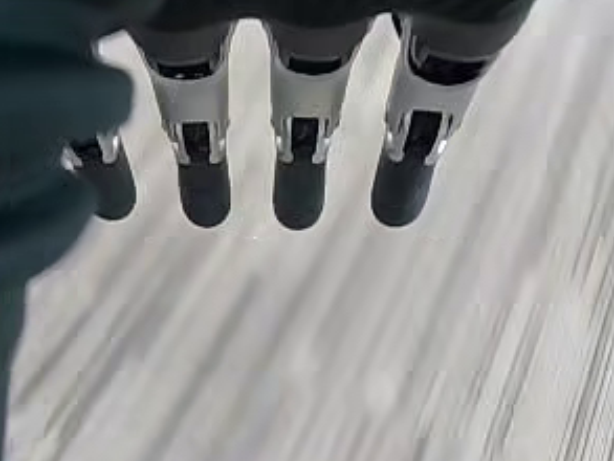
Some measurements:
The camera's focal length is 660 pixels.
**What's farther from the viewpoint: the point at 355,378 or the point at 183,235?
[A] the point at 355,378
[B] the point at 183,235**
B

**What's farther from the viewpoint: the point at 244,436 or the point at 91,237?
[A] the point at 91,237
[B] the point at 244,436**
A

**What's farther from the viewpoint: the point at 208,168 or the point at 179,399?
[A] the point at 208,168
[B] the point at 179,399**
B

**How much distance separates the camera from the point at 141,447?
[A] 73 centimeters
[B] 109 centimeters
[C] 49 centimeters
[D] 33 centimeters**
A

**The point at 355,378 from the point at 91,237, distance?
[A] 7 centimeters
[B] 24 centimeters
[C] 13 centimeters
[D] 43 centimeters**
D

